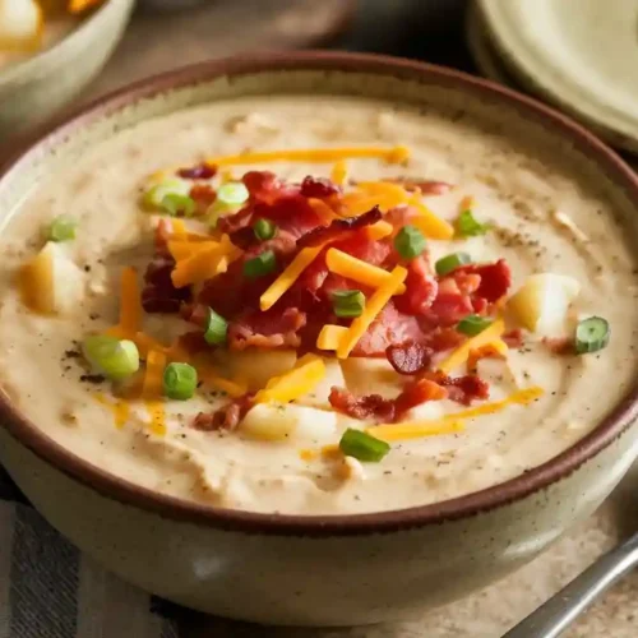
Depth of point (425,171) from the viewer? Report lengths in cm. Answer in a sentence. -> That's 41.2cm.
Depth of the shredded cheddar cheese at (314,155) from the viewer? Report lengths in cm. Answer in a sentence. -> That's 41.3cm.
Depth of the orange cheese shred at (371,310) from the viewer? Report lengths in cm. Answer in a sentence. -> That's 35.1cm.
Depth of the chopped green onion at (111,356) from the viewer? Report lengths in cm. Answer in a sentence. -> That's 35.1cm.
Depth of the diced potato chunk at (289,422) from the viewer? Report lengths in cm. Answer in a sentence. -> That's 34.0cm.
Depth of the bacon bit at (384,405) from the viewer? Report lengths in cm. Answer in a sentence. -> That's 34.8cm.
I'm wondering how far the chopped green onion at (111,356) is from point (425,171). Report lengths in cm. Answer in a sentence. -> The distance is about 9.9cm.
